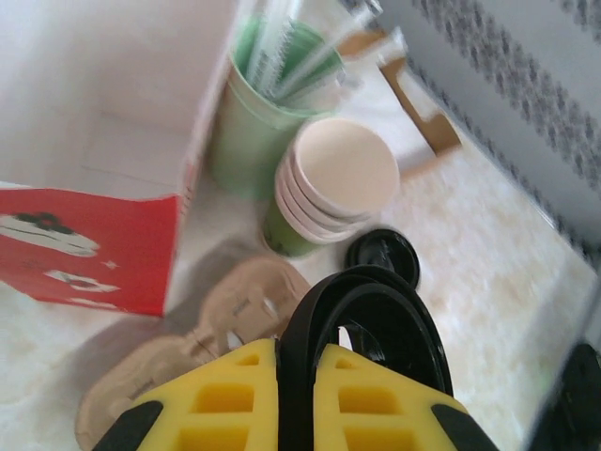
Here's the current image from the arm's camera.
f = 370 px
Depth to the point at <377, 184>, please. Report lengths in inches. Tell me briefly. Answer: It's about 11.6 inches away.
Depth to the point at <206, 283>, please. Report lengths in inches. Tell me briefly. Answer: It's about 14.6 inches away.
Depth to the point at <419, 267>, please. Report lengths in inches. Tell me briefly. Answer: It's about 16.8 inches away.
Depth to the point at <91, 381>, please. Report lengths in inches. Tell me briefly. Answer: It's about 12.1 inches away.
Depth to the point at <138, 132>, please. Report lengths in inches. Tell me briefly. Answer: It's about 16.1 inches away.
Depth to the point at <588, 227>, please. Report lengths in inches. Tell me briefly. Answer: It's about 24.4 inches away.
